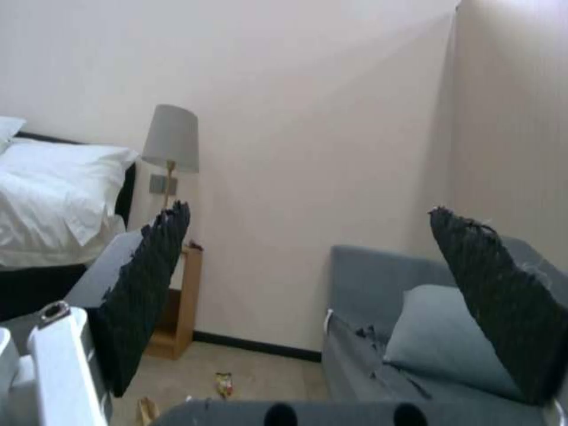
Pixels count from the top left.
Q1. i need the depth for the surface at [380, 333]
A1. Around 104.2 cm.

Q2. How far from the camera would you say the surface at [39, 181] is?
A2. Somewhere near 120.2 cm.

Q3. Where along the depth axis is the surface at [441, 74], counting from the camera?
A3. Looks like 199.1 cm.

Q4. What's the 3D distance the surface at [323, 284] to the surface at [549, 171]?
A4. About 119.2 cm, straight-line.

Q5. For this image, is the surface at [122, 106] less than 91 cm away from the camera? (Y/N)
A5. N

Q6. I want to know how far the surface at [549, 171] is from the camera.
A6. The surface at [549, 171] sits about 123.7 cm away.

